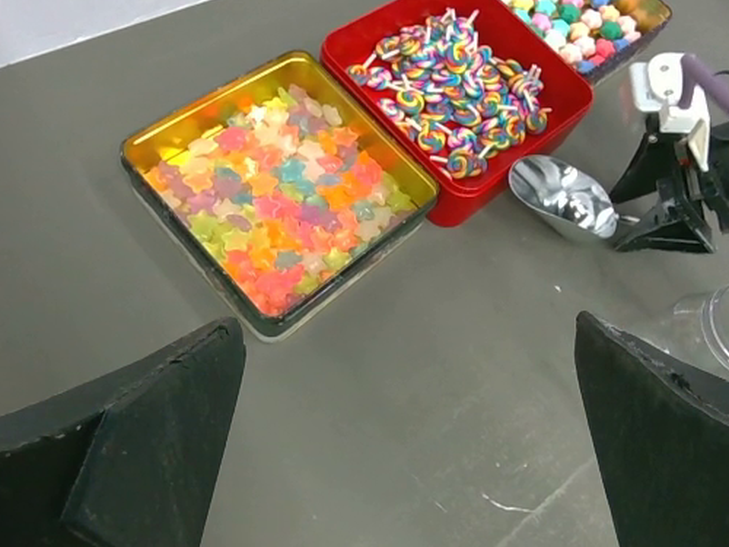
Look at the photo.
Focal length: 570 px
Measure how far the spot at pixel (432, 267) and the spot at pixel (633, 388) are from each other. Measure in cm. Reply in plain English.

The distance from the spot at pixel (432, 267) to the spot at pixel (633, 388) is 35.8 cm.

I'd like to know how much farther the spot at pixel (67, 377) is than the spot at pixel (633, 388) from where the camera is. Measure in cm. Reply in plain English.

The distance from the camera to the spot at pixel (67, 377) minus the distance to the spot at pixel (633, 388) comes out to 28.3 cm.

between the spot at pixel (215, 63) and the spot at pixel (521, 188) which is further from camera
Reply in plain English.

Ranking the spot at pixel (215, 63) and the spot at pixel (521, 188) by depth, the farther comes out as the spot at pixel (215, 63).

i need the depth for the spot at pixel (432, 267)
Measure in cm. Reply in plain English.

The spot at pixel (432, 267) lies at roughly 46.4 cm from the camera.

Is it the spot at pixel (489, 226) or the spot at pixel (261, 511) that's closer to the camera? Reply in plain English.

Measured from the camera, the closer of the spot at pixel (489, 226) and the spot at pixel (261, 511) is the spot at pixel (261, 511).

Kindly provide the distance between the spot at pixel (215, 63) and the spot at pixel (261, 511). Measure in cm. Reply in plain English.

distance from the spot at pixel (215, 63) to the spot at pixel (261, 511) is roughly 36.9 cm

